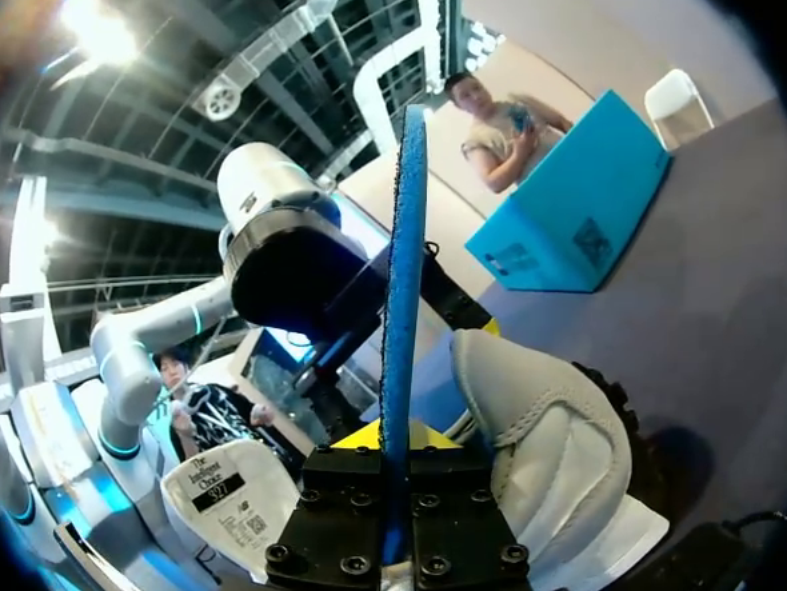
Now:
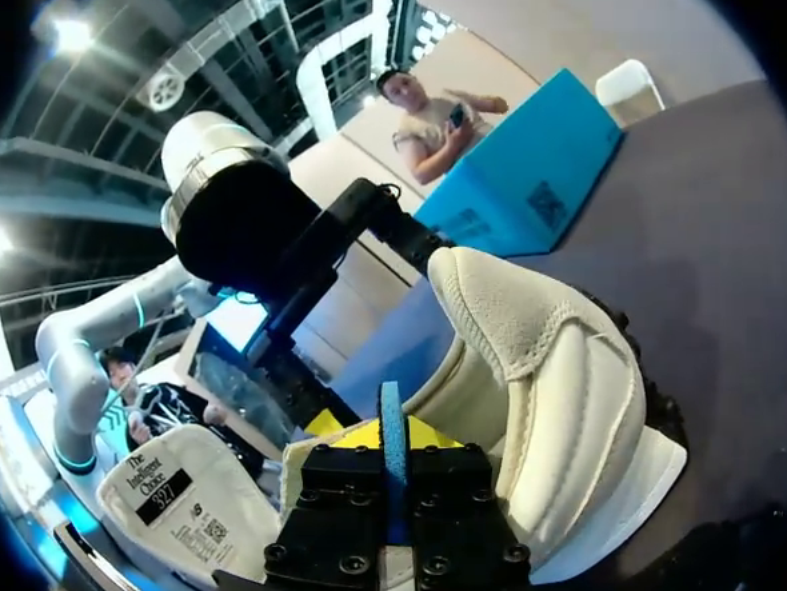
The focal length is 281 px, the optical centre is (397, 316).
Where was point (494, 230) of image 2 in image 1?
[541, 265]
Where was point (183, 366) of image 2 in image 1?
[237, 366]
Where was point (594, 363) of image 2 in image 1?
[572, 443]
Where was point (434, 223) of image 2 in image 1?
[486, 253]
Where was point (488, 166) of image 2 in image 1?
[535, 203]
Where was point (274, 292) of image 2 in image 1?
[321, 333]
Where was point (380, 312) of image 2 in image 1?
[437, 329]
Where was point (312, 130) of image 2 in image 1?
[372, 142]
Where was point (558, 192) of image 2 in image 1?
[603, 229]
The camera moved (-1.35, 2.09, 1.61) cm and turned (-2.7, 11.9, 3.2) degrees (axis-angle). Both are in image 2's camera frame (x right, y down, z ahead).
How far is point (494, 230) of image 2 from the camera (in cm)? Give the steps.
Same point in image 1: (541, 265)
Lens distortion: too large to triangulate
Depth by eye ≈ 33.7 cm
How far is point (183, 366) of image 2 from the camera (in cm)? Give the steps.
Same point in image 1: (237, 366)
Lens distortion: too large to triangulate
Depth by eye ≈ 212.9 cm
